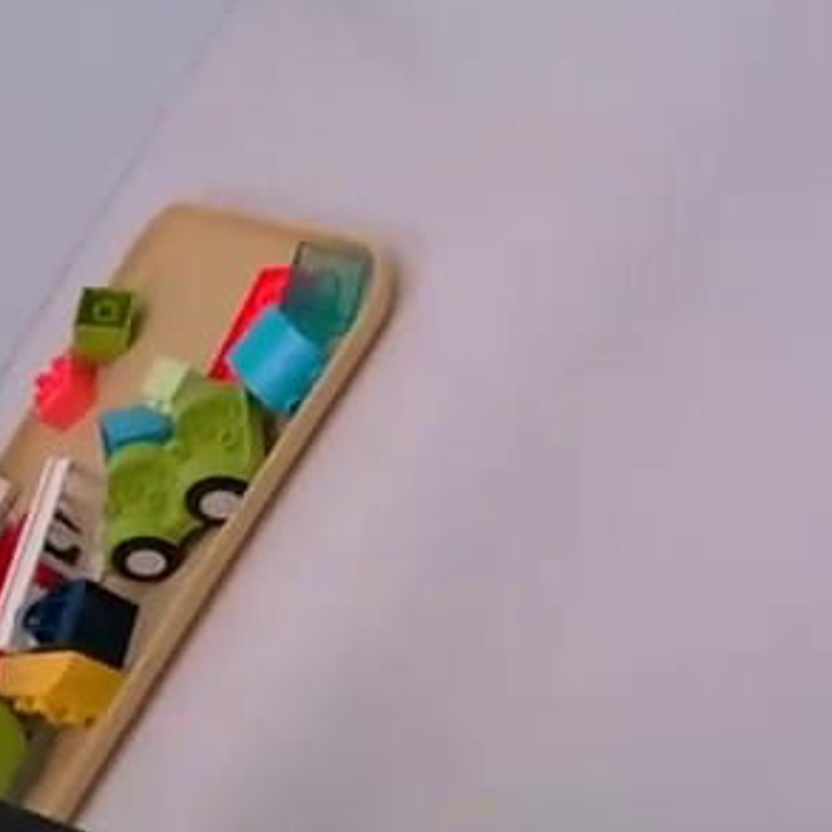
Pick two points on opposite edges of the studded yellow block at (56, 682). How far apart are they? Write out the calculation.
Actual span ≈ 3.0 cm
Endpoints: (45, 717), (67, 652)
Span in pixels = sqrt((67 - 45)^2 + (717 - 652)^2) = 69 px
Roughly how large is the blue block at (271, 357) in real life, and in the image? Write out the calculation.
Actual span ≈ 3.6 cm
Endpoints: (246, 335), (310, 391)
Span in pixels = sqrt((310 - 246)^2 + (391 - 335)^2) = 85 px
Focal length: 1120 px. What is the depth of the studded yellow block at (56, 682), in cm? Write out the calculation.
Distance = focal length * actual span / span in pixels = 1120 * 3.0 / 69 = 48.7 cm
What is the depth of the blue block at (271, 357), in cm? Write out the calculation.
Distance = focal length * actual span / span in pixels = 1120 * 3.6 / 85 = 47.4 cm
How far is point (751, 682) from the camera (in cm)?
28.1
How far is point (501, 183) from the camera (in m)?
0.448
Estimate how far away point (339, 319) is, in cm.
47.0
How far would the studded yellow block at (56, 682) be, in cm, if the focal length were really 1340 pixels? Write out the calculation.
Distance = focal length * actual span / span in pixels = 1340 * 3.0 / 69 = 58.3 cm
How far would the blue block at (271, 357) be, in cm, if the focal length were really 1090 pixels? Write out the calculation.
Distance = focal length * actual span / span in pixels = 1090 * 3.6 / 85 = 46.2 cm
